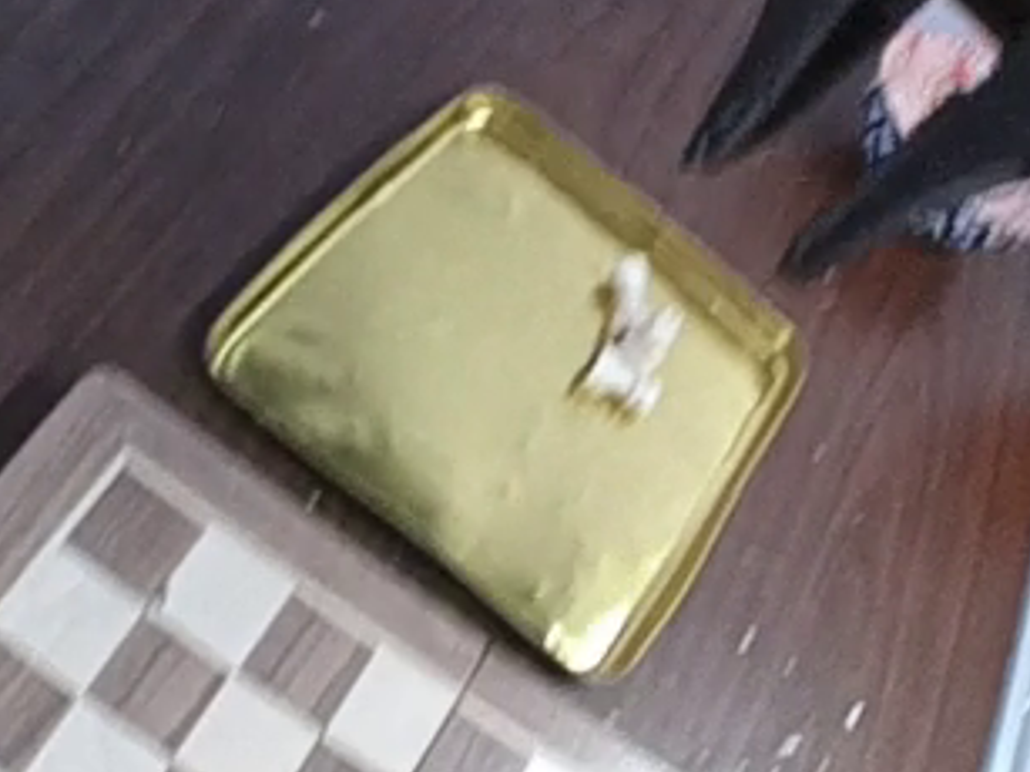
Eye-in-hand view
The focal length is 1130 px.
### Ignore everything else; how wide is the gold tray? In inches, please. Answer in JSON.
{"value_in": 7.2}

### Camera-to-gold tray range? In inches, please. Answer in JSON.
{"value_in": 15.4}

